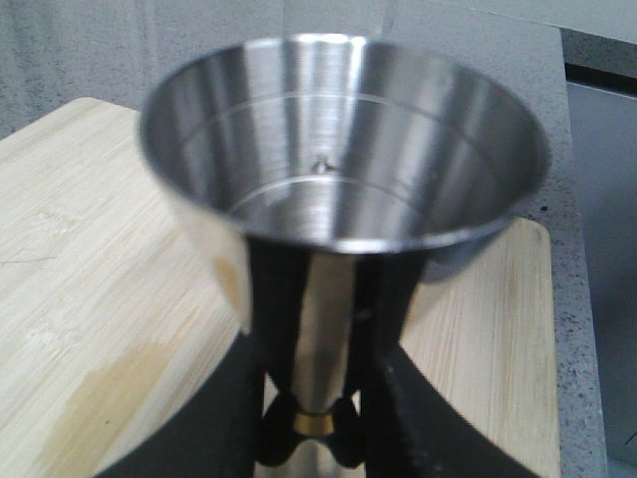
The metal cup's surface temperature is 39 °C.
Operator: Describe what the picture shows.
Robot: A shiny metal cup with a wide, flared rim is held by dark gripper fingers above a light wooden board on a speckled grey countertop.
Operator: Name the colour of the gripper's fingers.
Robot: Black
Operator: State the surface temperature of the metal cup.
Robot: 39 °C
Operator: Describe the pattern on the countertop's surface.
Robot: Fine speckles
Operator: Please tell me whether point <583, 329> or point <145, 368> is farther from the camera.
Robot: point <583, 329>
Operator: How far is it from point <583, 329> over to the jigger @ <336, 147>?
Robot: roughly 18.3 cm
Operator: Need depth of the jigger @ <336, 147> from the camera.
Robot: roughly 11.7 cm
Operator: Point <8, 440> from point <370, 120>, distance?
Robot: roughly 13.8 cm
